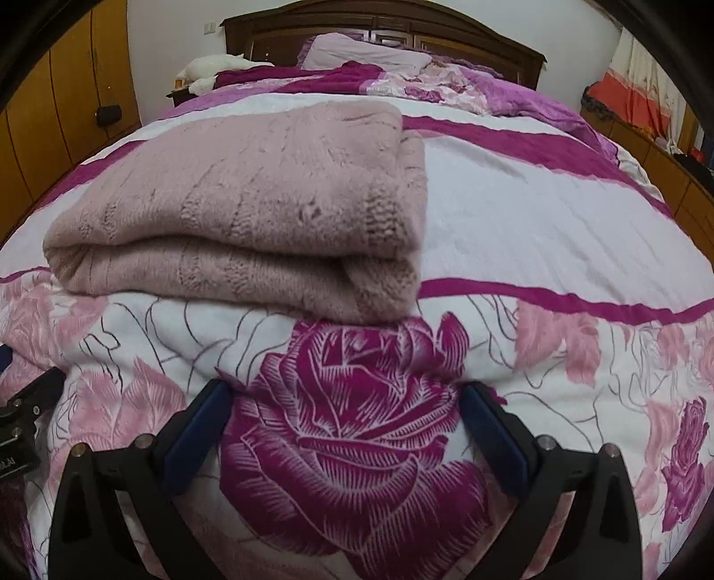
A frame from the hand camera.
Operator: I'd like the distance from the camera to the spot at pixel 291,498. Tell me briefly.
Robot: Around 71 millimeters.
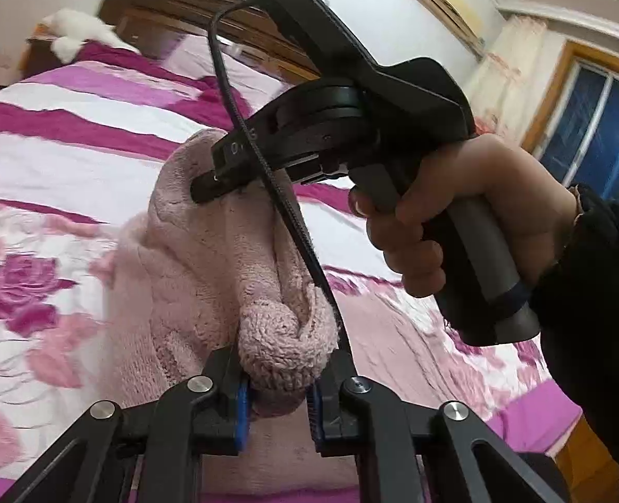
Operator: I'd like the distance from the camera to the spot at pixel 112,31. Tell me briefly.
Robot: Around 1264 millimeters.
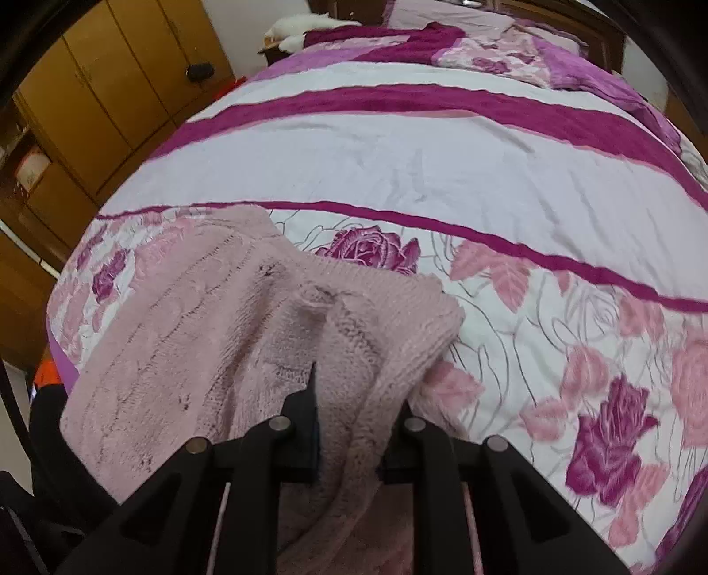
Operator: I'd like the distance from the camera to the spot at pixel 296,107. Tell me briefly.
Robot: Around 396 millimeters.
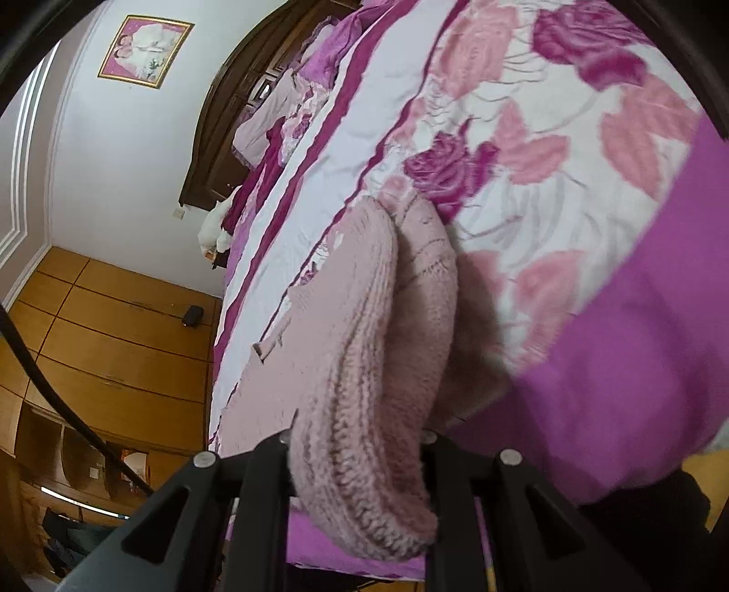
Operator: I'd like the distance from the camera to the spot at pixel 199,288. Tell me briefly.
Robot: Around 2552 millimeters.
